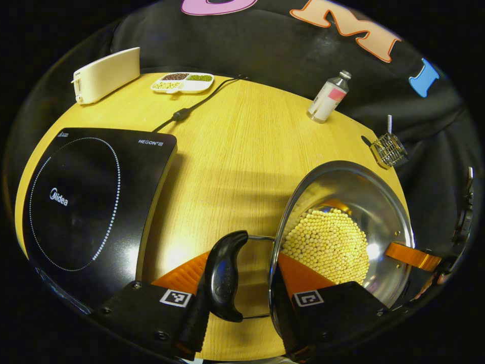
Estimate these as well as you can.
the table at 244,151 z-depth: 25.2 centimetres.
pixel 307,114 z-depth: 38.1 centimetres.
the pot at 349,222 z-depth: 19.4 centimetres.
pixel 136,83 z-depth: 33.1 centimetres.
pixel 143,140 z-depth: 15.9 centimetres.
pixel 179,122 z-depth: 26.0 centimetres.
